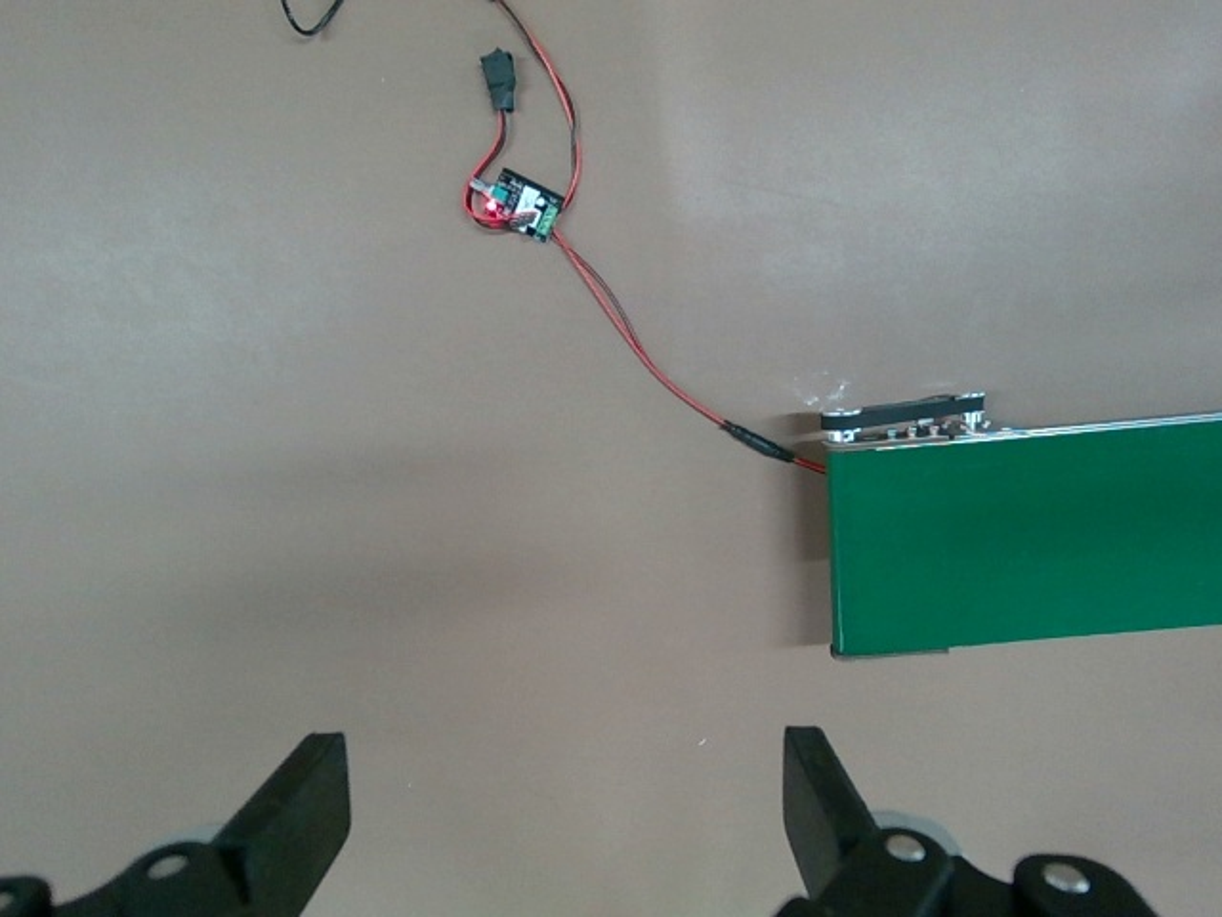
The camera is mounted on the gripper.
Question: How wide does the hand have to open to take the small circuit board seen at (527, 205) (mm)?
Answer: ~33 millimetres

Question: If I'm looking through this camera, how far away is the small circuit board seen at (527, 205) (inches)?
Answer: ~20.7 inches

